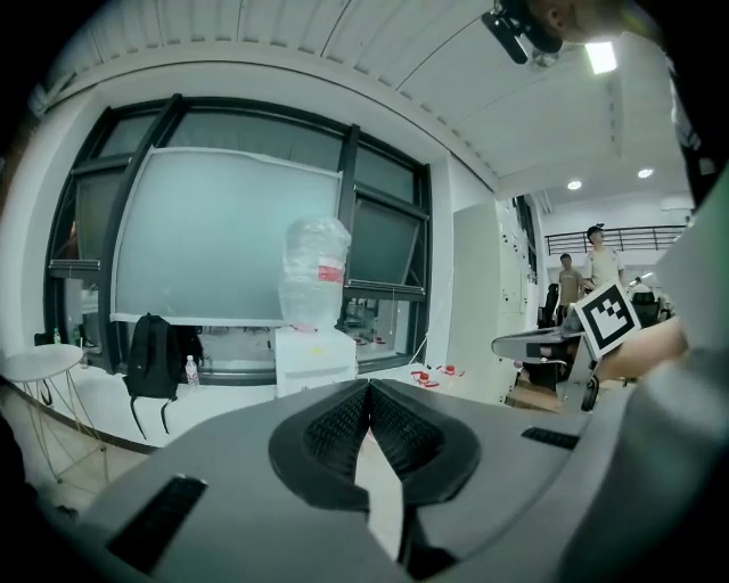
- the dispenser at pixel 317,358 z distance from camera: 0.59 m
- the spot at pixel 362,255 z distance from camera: 1.45 m
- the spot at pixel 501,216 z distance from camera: 1.12 m
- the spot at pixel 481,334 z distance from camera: 1.15 m
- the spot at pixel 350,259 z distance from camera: 1.33 m
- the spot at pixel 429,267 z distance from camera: 1.64 m
